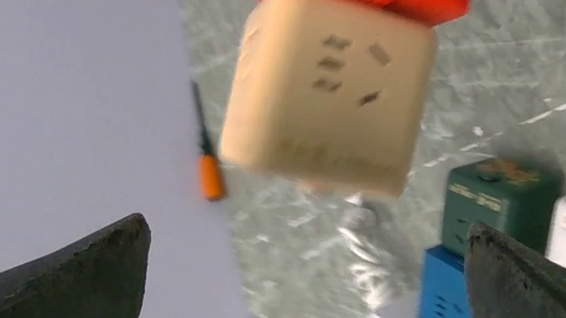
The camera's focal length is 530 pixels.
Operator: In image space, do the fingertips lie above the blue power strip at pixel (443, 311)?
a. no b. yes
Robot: b
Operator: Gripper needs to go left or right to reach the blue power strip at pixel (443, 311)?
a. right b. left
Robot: a
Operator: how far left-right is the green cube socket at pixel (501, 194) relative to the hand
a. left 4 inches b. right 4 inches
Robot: b
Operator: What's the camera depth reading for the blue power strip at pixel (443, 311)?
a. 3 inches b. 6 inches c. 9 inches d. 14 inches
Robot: d
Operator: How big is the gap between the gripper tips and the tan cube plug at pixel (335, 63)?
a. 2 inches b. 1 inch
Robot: a
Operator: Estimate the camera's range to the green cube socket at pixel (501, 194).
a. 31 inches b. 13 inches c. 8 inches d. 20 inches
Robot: b
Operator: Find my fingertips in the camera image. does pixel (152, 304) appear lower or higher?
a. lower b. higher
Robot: a
